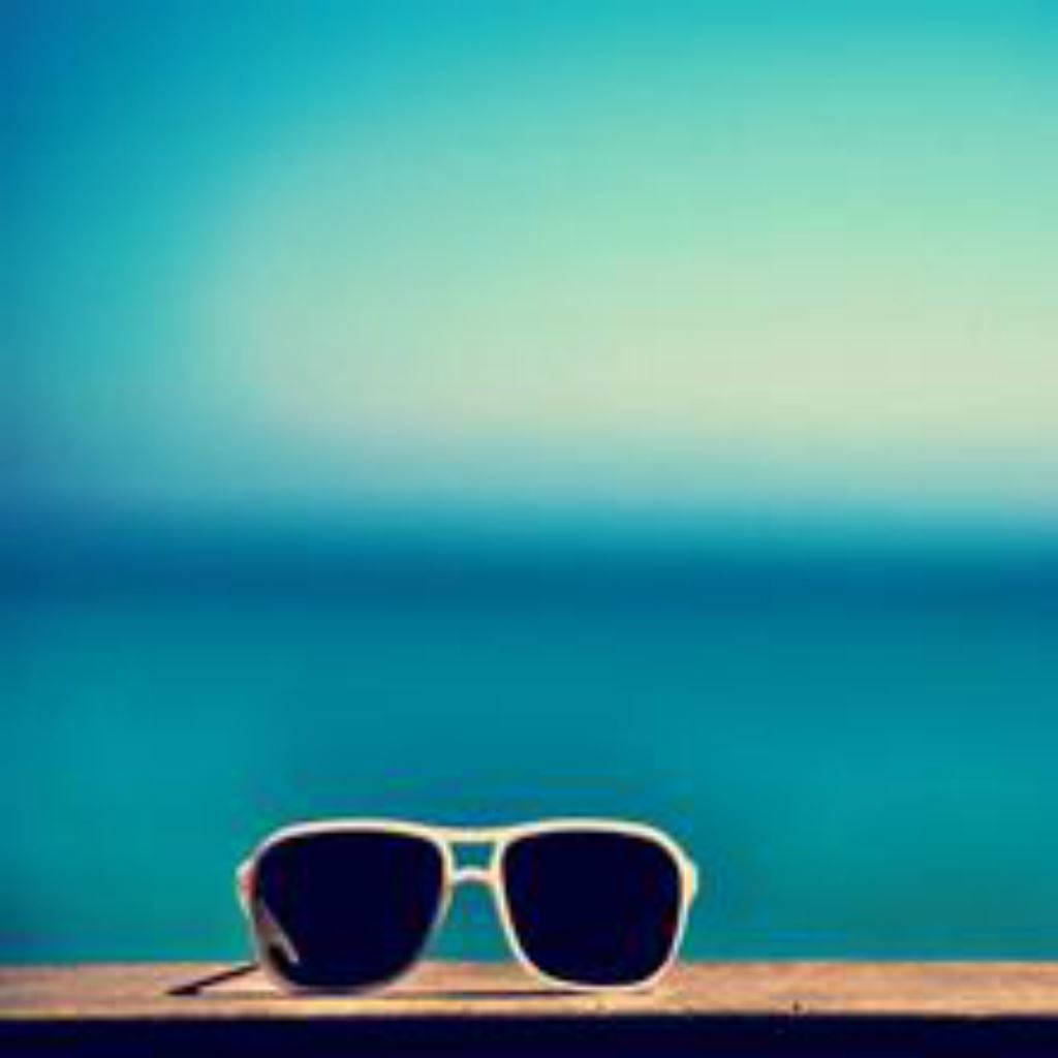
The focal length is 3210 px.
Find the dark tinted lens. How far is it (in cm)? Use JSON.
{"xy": [346, 905], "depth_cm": 100.0}
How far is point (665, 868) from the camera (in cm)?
99.0
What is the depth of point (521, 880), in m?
1.006
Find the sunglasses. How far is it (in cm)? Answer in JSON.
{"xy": [411, 885], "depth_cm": 100.3}
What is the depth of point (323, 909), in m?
0.996
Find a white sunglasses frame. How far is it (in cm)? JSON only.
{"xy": [461, 878], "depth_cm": 101.1}
